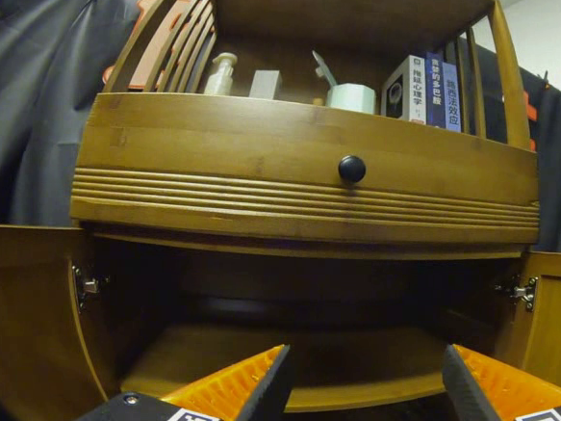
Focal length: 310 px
1. Find the depth of the round dark knob located at (351, 169).
[A] 71 millimeters
[B] 135 millimeters
[C] 258 millimeters
[D] 492 millimeters
C
2. Along the viewing direction, how far away is the shoe cabinet located at (304, 176)?
[A] 267 millimeters
[B] 128 millimeters
[C] 185 millimeters
A
3. distance from camera to point (311, 92)?
[A] 640 millimeters
[B] 1352 millimeters
A
4. How far apart, point to point, are the round dark knob located at (351, 169) and the shoe cabinet located at (304, 176)?
[A] 59 millimeters
[B] 42 millimeters
B
5. Compute the depth of point (439, 333) in camera coordinates.
[A] 287 millimeters
[B] 183 millimeters
[C] 450 millimeters
[D] 117 millimeters
C
6. Not the pixel distance, the real one: how far is point (418, 187) from point (353, 330)?
[A] 110 millimeters
[B] 204 millimeters
[C] 379 millimeters
[D] 59 millimeters
C
